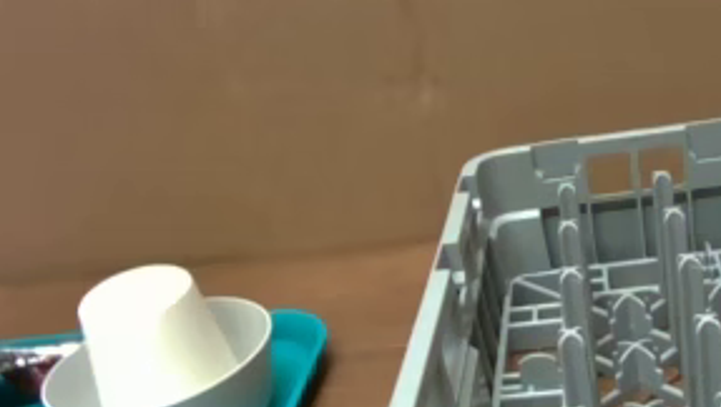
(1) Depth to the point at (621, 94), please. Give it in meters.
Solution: 0.568
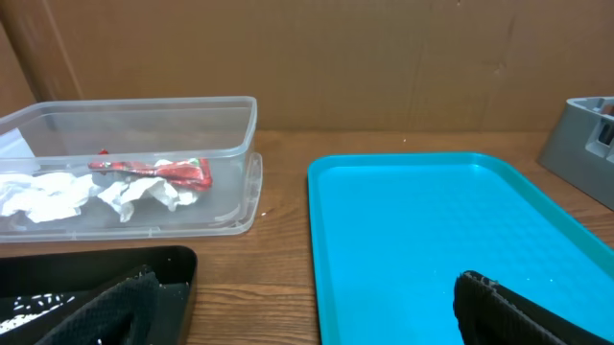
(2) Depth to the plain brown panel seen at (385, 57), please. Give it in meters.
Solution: 0.546
